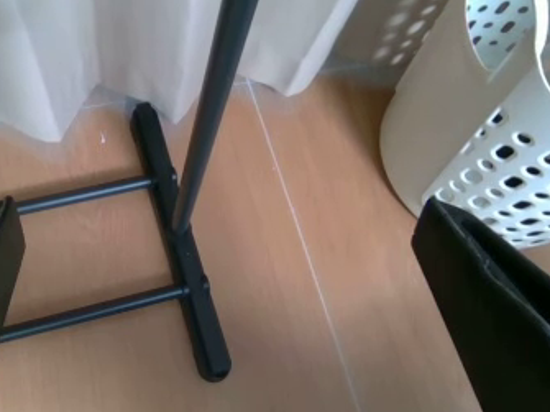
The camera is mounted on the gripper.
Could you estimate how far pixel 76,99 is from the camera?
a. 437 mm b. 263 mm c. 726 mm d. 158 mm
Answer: c. 726 mm
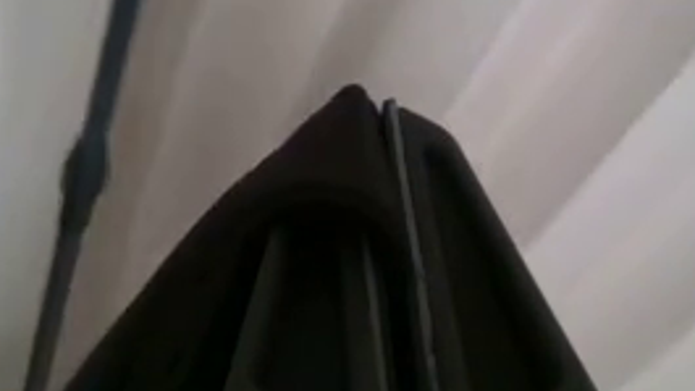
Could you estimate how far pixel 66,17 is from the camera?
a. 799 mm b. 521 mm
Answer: a. 799 mm
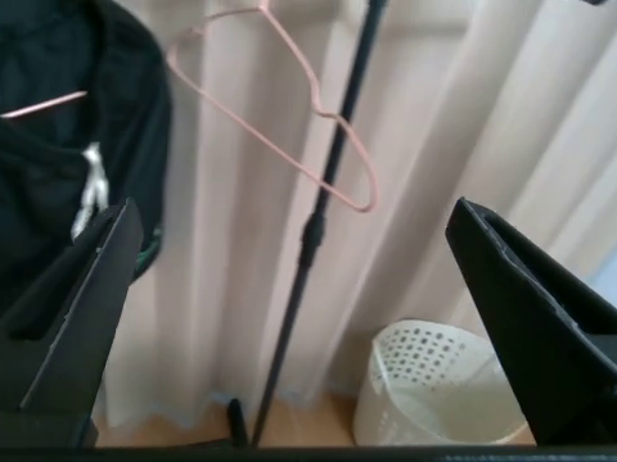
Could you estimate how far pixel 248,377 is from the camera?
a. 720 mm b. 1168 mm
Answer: b. 1168 mm
